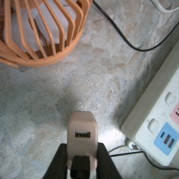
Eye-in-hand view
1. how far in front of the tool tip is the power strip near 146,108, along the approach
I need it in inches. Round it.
Around 2 inches to go.
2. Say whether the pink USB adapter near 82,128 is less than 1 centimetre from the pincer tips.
no
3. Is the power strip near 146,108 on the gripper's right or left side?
For the power strip near 146,108, it's right.
